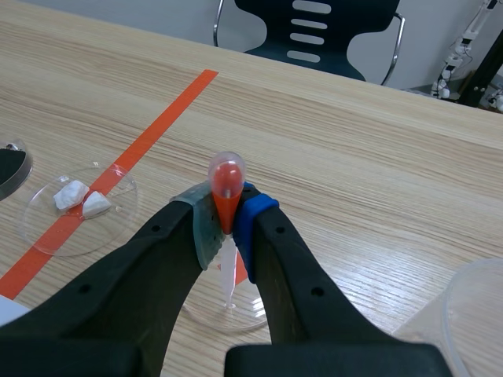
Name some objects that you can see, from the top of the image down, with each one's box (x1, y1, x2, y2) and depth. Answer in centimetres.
- dark plastic chair: [235, 0, 405, 85], 93.7 cm
- red tape strip: [0, 70, 218, 299], 22.3 cm
- clear petri dish: [20, 163, 138, 256], 23.9 cm
- white chalk piece: [53, 181, 90, 211], 24.7 cm
- white chalk piece: [83, 192, 111, 218], 24.7 cm
- clear petri dish: [183, 255, 266, 333], 21.0 cm
- clear plastic cup: [394, 258, 503, 377], 14.3 cm

